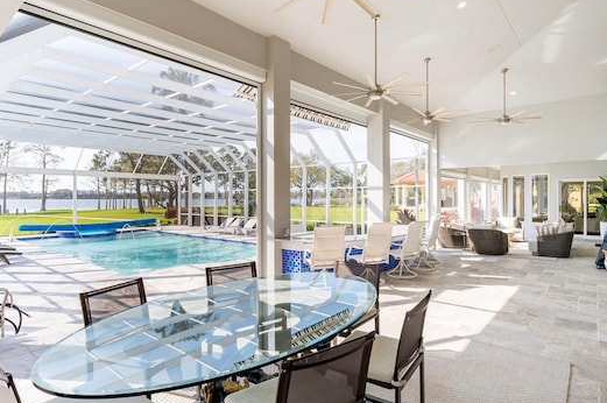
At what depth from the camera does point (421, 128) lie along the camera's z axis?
32.1 ft

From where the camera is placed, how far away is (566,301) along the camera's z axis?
474cm

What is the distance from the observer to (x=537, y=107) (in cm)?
919

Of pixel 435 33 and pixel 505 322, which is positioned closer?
pixel 505 322

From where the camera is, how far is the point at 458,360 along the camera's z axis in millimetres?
3049

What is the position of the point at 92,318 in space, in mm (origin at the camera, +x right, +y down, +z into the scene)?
(-1264, 703, 2214)

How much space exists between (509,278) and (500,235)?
8.93 feet

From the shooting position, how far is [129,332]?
2016 mm

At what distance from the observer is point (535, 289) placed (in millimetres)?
5326

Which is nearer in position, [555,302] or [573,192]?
[555,302]

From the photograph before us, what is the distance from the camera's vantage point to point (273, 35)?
5.20 metres

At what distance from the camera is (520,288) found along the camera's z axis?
17.7ft

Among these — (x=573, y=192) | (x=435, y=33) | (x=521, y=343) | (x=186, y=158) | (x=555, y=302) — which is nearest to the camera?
(x=521, y=343)

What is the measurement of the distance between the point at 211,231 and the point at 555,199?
1251 cm

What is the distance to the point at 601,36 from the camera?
6.37m

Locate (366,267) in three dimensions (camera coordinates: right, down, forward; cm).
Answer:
(54, 56, 307)

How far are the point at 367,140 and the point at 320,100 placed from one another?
1931 millimetres

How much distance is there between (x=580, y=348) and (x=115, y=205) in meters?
14.5

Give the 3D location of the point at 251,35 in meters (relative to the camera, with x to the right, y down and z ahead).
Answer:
(-0.72, -2.31, 5.01)

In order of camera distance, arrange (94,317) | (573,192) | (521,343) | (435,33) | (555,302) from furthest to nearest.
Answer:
1. (573,192)
2. (435,33)
3. (555,302)
4. (521,343)
5. (94,317)

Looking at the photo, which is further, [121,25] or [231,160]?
[231,160]

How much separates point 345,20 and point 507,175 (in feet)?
35.2

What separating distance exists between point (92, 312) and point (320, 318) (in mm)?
1381
